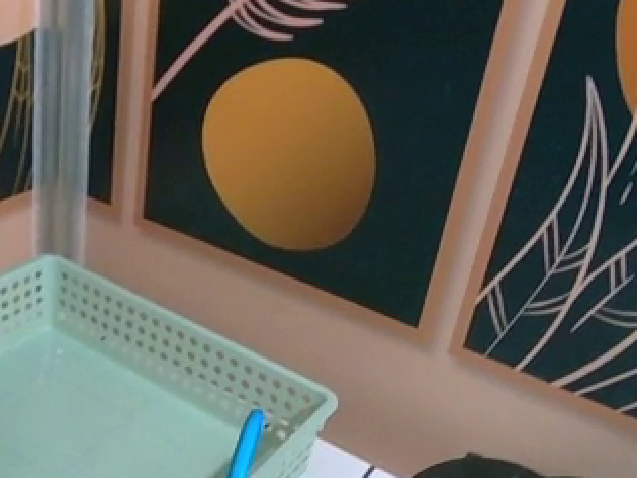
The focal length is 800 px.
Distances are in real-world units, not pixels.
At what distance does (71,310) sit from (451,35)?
44.1 centimetres

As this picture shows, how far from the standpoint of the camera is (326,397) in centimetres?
65.2

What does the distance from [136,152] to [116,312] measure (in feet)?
0.553

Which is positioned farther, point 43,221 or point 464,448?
point 43,221

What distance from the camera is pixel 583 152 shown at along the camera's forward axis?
611 mm

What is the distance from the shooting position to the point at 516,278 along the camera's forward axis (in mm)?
666

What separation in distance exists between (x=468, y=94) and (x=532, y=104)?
0.049 metres

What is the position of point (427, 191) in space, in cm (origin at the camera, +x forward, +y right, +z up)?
(67.7, 8.8, 3.9)

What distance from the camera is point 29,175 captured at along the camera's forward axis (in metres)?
0.822

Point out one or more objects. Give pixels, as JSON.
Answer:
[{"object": "blue cable", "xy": [243, 458]}]

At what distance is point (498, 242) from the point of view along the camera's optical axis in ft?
2.177

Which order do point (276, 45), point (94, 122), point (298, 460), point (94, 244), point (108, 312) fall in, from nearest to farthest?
point (298, 460) → point (276, 45) → point (108, 312) → point (94, 122) → point (94, 244)

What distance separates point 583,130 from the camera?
606 mm

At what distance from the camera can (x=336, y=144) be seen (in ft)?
2.301

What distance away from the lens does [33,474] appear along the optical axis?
61.5cm

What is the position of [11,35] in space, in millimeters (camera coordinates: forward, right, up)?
(736, -294, 195)

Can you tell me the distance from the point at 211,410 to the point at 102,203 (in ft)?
0.887

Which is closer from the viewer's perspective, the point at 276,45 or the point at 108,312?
the point at 276,45
